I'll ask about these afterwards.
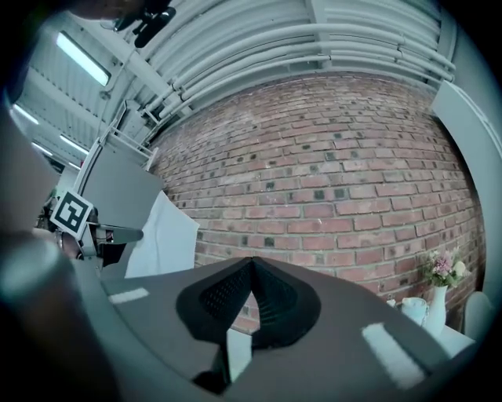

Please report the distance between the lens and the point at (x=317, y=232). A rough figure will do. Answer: Approximately 377 millimeters.
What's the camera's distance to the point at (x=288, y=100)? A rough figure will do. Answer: 650 millimeters or so.
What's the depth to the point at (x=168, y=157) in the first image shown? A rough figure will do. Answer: The depth is 1027 millimeters.
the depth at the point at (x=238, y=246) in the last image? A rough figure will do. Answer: About 470 millimeters from the camera.
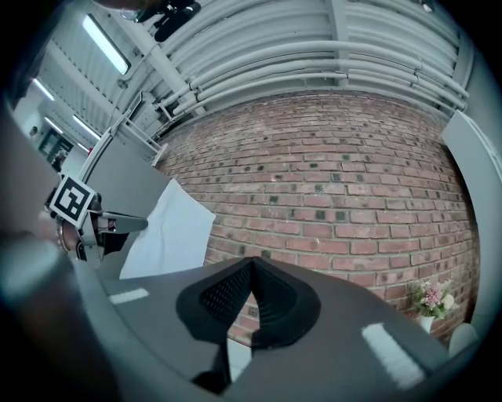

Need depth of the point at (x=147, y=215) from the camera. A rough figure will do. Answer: Looks like 633 millimeters.
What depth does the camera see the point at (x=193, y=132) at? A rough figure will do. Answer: It's 1162 millimeters away.
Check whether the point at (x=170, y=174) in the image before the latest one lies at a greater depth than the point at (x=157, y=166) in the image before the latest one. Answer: No
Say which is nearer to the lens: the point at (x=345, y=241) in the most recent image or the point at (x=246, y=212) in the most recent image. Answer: It's the point at (x=345, y=241) in the most recent image.
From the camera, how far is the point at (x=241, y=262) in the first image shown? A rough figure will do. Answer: About 97 millimeters from the camera.
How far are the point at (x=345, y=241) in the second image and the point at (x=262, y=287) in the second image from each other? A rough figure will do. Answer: Somewhere around 424 millimeters.
